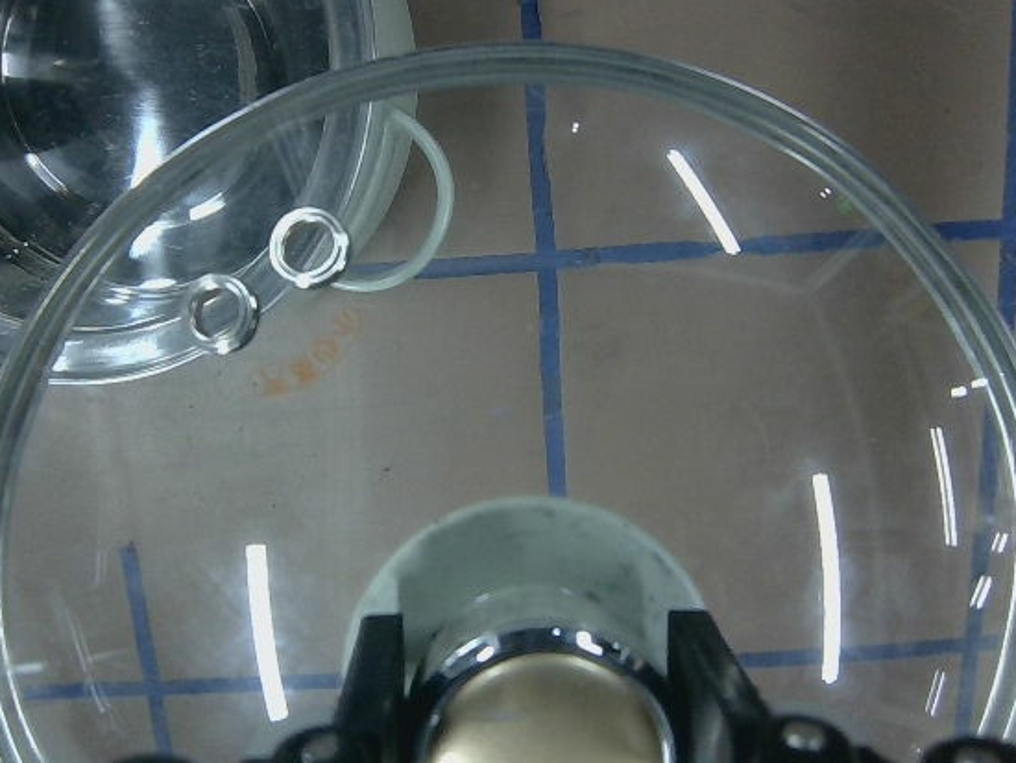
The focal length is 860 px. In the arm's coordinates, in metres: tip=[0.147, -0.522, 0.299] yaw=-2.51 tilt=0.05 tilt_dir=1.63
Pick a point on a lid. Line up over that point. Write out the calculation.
Lid: at (682, 326)
Spot straight below the gripper: (534, 658)
Offset right in the image ~ 0.090 m
Offset up in the image ~ 0.022 m
Image right, in the arm's axes = (cos(yaw), sin(yaw)) = (cos(-2.51), sin(-2.51)) = (-0.807, -0.590)
Image up, in the arm's axes = (-sin(yaw), cos(yaw)) = (0.590, -0.807)
Move = offset right * image right + offset up * image up = 0.090 * (-0.807, -0.590) + 0.022 * (0.590, -0.807) = (-0.060, -0.071) m
Target = tip + move = (0.147, -0.522) + (-0.060, -0.071) = (0.087, -0.593) m
Length of the move = sqrt((-0.060)**2 + (-0.071)**2) = 0.093 m
Already lined up (within 0.02 m)? 0.093 >= 0.02, so no
